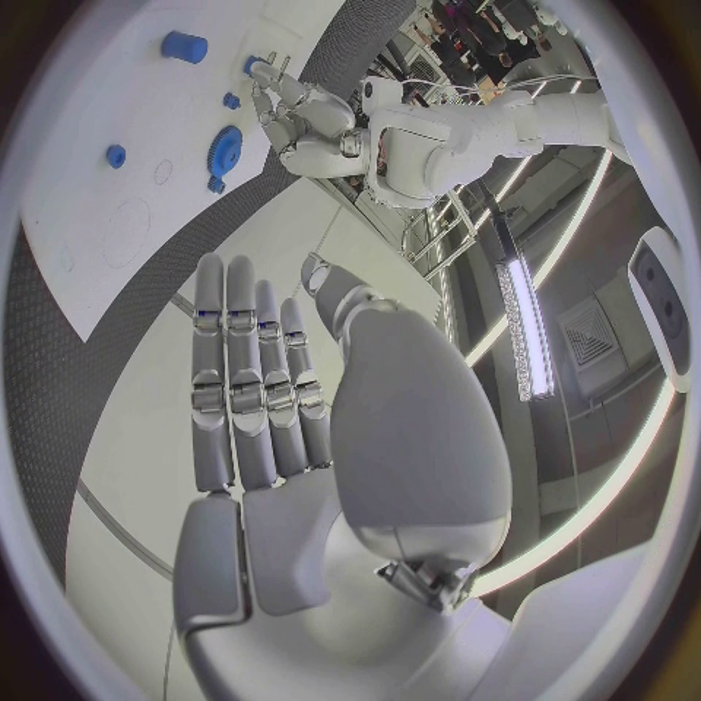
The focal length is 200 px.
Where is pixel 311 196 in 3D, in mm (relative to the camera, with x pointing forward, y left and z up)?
(1165, 214, 837)

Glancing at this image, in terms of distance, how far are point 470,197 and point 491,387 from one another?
2777 millimetres

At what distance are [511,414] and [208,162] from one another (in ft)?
8.501

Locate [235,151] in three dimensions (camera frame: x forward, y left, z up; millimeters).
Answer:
(193, 148, 221)

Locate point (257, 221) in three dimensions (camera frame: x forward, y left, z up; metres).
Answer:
(1.029, 0.519, 0.631)

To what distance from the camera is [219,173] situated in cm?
20.1

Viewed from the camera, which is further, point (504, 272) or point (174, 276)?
point (504, 272)

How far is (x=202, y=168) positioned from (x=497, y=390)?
2703 millimetres

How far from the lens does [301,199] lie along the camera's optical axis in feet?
3.733

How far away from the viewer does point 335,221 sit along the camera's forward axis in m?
1.228

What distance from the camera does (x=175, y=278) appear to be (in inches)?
10.29

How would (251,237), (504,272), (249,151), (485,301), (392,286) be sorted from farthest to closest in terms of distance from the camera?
(485,301) > (392,286) > (251,237) > (504,272) > (249,151)

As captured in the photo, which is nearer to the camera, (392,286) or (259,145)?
(259,145)

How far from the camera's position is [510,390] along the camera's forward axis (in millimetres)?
1716

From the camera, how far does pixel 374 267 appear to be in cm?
128.4

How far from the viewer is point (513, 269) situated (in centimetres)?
47.6

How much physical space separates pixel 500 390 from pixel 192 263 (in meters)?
2.675

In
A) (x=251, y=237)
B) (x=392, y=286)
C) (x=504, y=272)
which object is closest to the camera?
(x=504, y=272)

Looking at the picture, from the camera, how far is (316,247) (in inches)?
47.19

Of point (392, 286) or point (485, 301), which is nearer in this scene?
point (392, 286)

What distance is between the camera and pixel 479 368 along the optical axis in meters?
2.113

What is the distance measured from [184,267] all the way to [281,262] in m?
0.915

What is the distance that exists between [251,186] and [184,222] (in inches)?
7.78
